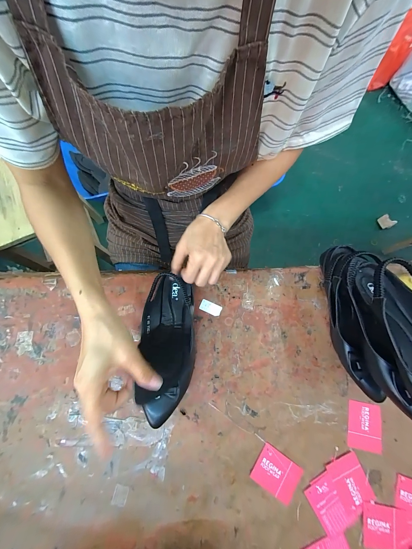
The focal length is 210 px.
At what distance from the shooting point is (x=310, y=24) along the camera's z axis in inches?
6.63

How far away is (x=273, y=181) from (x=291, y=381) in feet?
1.17

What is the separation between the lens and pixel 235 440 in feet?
1.12

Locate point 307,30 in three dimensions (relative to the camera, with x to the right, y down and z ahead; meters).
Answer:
(0.085, -0.203, 0.172)

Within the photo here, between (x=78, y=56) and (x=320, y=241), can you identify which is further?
(x=320, y=241)

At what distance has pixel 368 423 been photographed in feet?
1.16

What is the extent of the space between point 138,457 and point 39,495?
152 millimetres

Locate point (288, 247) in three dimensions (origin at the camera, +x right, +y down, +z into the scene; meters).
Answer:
(0.474, -0.155, 1.186)

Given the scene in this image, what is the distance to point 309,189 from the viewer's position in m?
1.29

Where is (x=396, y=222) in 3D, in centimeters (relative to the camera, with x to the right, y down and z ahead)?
(111.5, -30.4, 121.3)

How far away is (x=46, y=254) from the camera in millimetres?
908

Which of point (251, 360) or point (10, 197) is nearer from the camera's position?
point (251, 360)

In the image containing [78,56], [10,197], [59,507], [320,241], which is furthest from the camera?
[320,241]

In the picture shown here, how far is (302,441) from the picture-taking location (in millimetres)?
346

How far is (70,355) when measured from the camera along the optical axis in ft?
1.20

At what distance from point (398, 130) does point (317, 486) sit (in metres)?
2.13

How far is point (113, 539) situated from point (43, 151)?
1.782 feet

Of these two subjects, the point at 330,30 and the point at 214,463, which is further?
the point at 214,463

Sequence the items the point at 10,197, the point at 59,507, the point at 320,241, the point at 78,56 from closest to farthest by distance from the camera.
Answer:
the point at 78,56 < the point at 59,507 < the point at 10,197 < the point at 320,241

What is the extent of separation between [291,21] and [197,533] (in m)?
0.62

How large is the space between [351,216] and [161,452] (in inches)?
59.79

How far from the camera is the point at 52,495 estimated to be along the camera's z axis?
31.7 centimetres

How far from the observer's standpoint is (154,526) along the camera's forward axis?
0.31 m
